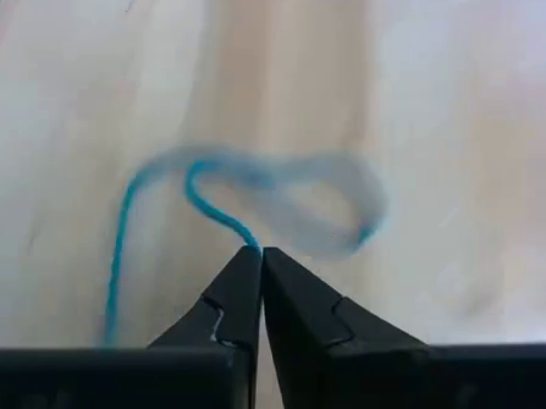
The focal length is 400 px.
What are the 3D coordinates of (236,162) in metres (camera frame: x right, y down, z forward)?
(-0.012, -0.014, 0.130)

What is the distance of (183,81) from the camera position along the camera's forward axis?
0.134m

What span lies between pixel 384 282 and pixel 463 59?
0.355 feet

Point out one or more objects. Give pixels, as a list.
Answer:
- blue rubber band [209, 209]

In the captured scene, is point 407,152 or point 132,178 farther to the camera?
point 407,152

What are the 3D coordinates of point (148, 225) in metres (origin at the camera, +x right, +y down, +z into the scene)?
(-0.037, 0.006, 0.116)

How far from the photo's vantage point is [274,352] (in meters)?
0.092

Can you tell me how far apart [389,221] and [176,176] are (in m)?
0.073

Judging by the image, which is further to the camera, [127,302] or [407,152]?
[407,152]

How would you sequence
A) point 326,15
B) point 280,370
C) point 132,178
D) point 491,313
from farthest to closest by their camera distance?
point 326,15
point 491,313
point 132,178
point 280,370

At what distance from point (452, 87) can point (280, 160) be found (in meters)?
0.086

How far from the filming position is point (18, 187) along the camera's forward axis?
0.108m

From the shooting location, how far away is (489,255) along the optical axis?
148 millimetres

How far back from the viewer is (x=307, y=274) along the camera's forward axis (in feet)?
0.290

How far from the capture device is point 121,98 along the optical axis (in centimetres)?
12.5

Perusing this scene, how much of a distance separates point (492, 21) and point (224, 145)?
0.480 ft

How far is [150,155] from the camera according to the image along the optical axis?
4.82 inches

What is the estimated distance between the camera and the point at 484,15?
0.191 metres
